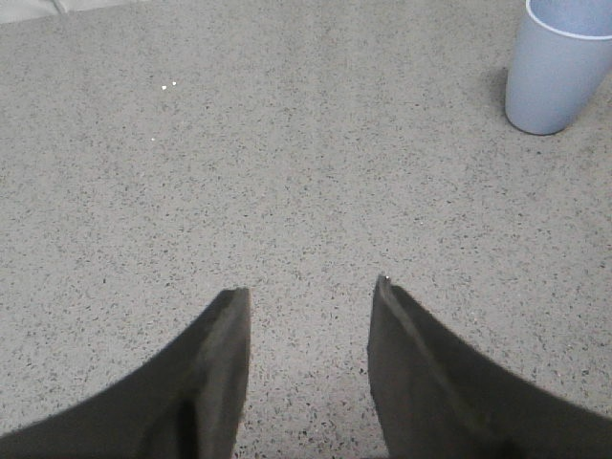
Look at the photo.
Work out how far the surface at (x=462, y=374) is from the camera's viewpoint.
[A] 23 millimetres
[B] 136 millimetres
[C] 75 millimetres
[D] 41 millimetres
[C]

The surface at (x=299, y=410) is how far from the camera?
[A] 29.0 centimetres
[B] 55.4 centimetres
[A]

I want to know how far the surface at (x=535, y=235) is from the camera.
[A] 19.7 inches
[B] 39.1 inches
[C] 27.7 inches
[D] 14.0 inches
[D]

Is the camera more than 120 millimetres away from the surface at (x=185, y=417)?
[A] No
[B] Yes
[A]

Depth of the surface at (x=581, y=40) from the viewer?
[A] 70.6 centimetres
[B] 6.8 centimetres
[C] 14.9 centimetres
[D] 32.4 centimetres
[D]

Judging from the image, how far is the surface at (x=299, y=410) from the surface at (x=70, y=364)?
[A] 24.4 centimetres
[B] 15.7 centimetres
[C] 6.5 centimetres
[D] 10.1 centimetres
[B]

